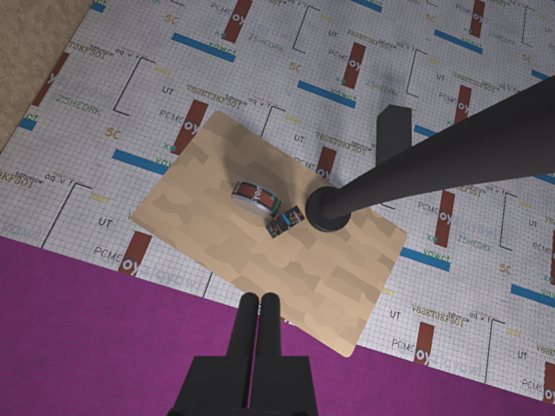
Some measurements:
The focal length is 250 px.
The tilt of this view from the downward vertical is 13°.
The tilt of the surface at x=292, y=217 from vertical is 90°.
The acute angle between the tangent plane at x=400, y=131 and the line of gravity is 90°.
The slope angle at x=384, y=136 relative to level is 89°.
